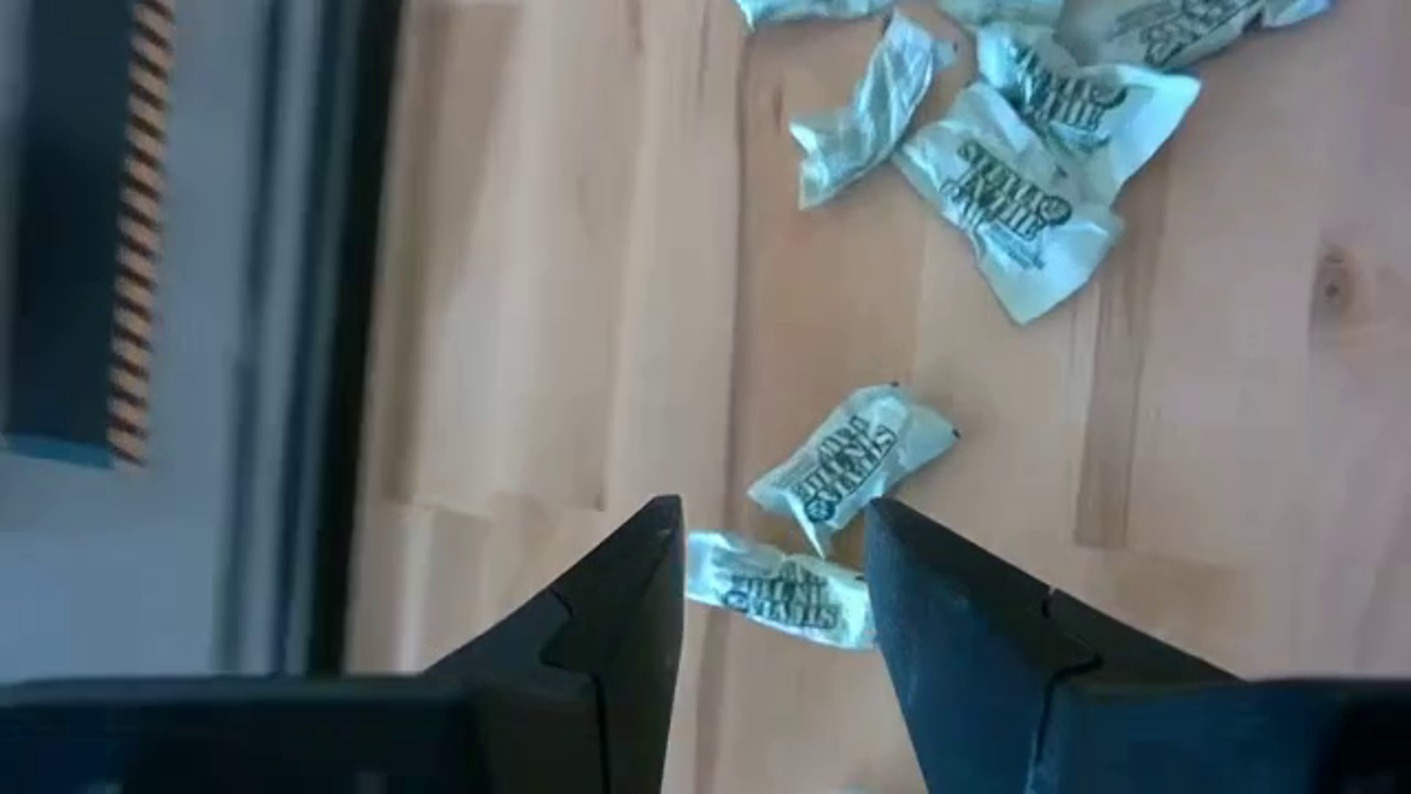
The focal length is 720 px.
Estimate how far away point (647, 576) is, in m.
0.08
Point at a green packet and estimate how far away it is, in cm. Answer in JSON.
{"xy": [977, 164], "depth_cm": 17.9}
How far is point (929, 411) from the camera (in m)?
0.18
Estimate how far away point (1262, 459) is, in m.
0.17
